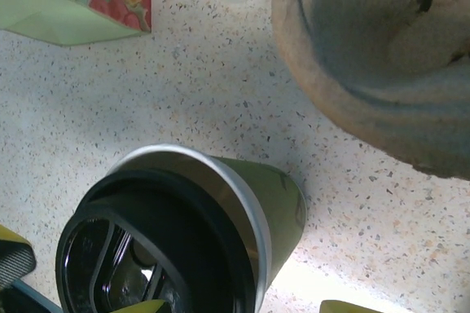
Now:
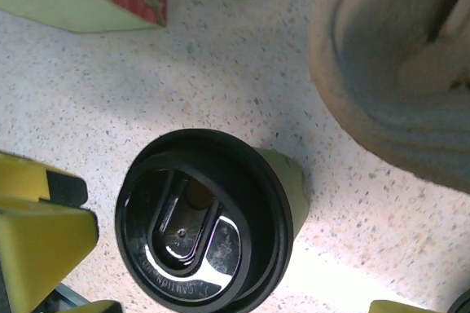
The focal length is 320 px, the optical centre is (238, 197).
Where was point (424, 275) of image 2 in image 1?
[438, 288]
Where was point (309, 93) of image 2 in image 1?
[300, 92]
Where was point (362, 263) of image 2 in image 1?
[367, 275]
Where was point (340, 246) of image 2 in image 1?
[341, 257]
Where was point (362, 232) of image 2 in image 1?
[365, 241]
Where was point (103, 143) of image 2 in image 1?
[92, 156]
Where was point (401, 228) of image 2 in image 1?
[408, 235]
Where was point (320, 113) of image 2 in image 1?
[313, 113]
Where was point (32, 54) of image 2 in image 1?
[23, 70]
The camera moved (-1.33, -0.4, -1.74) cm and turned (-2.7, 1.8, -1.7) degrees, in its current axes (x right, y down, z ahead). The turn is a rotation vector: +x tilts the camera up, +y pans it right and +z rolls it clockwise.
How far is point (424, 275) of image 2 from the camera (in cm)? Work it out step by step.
Same point in image 1: (438, 288)
Lens distortion: small
With the camera's turn undone = (438, 288) rotated by (2.7, -1.8, 1.7) degrees = (419, 276)
Disparity in x = 419 - 424 = -5 px, too small to triangulate
Depth by eye ≈ 20.6 cm
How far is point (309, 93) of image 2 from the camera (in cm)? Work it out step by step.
Same point in image 1: (300, 92)
Lens distortion: small
With the camera's turn undone = (300, 92) rotated by (2.7, -1.8, 1.7) degrees = (294, 77)
Disparity in y = 77 - 93 = -16 px
Pixels from centre = 77 - 197 = -120 px
Depth = (focal length × move down - pixels from centre × move ahead) / disparity = (320 × (-0.4) - (-120) × (-1.74)) / (-16) = (-128 - 208.8) / (-16) = -336.8 / (-16) = 21.1 cm
